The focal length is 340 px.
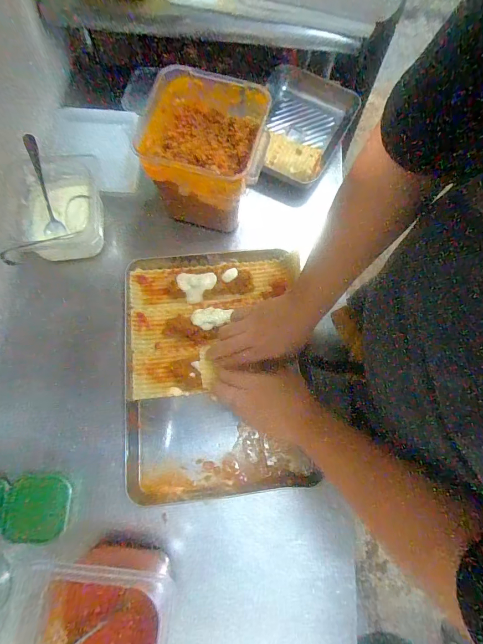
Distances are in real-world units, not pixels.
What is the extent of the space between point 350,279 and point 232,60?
535 millimetres

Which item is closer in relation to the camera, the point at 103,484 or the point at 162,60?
the point at 103,484

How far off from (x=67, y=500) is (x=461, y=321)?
0.574m

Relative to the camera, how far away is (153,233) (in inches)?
25.39

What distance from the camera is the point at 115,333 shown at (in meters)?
0.626

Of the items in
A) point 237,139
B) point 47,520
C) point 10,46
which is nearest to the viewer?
point 47,520

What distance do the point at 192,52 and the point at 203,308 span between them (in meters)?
0.490

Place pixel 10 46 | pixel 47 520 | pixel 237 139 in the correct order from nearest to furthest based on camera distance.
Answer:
pixel 47 520 → pixel 237 139 → pixel 10 46

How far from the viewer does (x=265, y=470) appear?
0.523 m

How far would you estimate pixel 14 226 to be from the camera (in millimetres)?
563

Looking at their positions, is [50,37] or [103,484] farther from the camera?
[50,37]

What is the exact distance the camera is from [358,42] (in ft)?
2.028

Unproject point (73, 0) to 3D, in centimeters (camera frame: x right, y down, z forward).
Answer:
(-28.4, -54.1, 57.5)

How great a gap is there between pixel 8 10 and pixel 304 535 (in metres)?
0.973

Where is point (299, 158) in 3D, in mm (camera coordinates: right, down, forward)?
(110, -309, 644)

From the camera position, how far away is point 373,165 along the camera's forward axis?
357 mm

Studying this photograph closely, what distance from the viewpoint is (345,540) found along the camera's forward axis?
496 millimetres

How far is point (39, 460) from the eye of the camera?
20.54 inches

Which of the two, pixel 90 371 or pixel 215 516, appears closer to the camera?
pixel 215 516

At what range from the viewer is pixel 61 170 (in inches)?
22.88

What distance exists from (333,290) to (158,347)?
0.307 metres

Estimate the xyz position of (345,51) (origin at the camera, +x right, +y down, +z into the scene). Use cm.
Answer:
(19.5, -50.5, 63.5)

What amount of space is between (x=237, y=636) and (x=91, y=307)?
0.553 meters
